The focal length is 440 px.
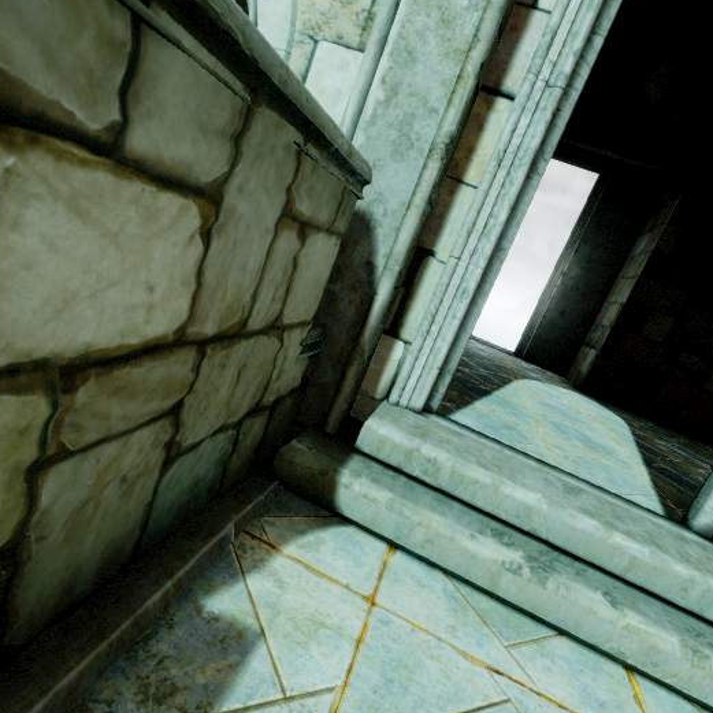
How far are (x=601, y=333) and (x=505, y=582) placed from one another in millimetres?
6938

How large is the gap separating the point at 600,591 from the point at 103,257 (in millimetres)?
2266

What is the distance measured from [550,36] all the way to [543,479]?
229 cm

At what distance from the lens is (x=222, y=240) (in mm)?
1136

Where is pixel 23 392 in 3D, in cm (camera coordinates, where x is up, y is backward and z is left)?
(-6, -78, 59)

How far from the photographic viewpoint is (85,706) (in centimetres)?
107

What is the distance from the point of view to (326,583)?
1723mm

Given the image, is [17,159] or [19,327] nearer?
[17,159]

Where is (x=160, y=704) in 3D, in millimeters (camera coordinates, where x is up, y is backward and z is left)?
(-890, -1130, 500)

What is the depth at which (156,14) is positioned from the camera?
713 millimetres

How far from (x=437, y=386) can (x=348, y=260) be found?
3.25 ft

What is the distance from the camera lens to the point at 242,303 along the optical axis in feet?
4.49

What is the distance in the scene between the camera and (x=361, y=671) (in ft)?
4.67

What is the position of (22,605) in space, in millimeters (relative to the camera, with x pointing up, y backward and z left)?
(-565, -1005, 758)

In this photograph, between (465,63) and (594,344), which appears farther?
(594,344)

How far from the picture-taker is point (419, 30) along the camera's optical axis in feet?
6.82

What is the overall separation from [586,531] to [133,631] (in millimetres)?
1924

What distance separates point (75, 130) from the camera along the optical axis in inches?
26.5

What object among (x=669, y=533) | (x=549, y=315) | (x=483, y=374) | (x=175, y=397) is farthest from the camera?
(x=549, y=315)

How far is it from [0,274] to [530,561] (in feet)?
6.93

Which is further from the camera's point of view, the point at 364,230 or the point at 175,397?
the point at 364,230

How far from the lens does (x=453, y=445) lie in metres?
2.40

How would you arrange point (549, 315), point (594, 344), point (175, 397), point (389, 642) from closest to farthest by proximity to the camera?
point (175, 397) < point (389, 642) < point (594, 344) < point (549, 315)
